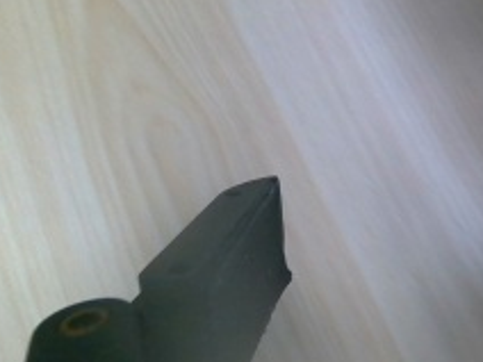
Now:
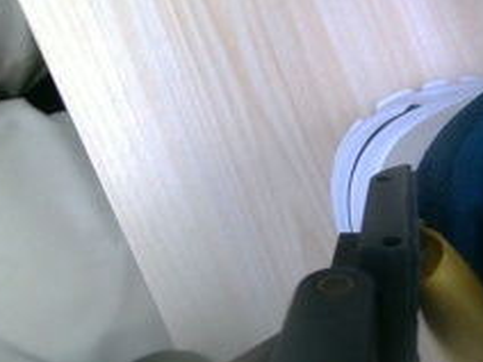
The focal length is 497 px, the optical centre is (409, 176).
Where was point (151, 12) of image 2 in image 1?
[79, 173]
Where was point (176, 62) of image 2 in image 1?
[108, 236]
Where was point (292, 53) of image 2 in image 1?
hidden
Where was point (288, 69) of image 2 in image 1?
hidden
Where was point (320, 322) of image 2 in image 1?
on the gripper
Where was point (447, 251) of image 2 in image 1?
on the gripper
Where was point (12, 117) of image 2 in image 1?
out of view
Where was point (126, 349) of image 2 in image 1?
out of view
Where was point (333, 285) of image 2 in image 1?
on the gripper
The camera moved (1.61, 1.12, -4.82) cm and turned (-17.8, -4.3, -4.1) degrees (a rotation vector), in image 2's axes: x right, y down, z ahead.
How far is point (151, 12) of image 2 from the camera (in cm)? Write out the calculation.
Same point in image 1: (79, 173)
Lens distortion: small
Without the rotation = (79, 173) rotated by (17.8, 4.3, 4.1) degrees = (120, -6)
Parallax in x = 120 − 151 = -31 px
Pixels from centre = 120 − 409 = -289 px
Depth = (focal length × move right − pixels from centre × move ahead) / parallax = (497 × 1.61 − (-289) × (-4.82)) / (-31) = (800.17 − 1392.98) / (-31) = -592.81 / (-31) = 19.1 cm
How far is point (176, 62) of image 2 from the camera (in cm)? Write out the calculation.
Same point in image 1: (108, 236)
Lens distortion: small
Without the rotation = (108, 236) rotated by (17.8, 4.3, 4.1) degrees = (154, 61)
Parallax in x = 154 − 176 = -22 px
Pixels from centre = 154 − 409 = -255 px
Depth = (focal length × move right − pixels from centre × move ahead) / parallax = (497 × 1.61 − (-255) × (-4.82)) / (-22) = (800.17 − 1229.1) / (-22) = -428.93 / (-22) = 19.5 cm
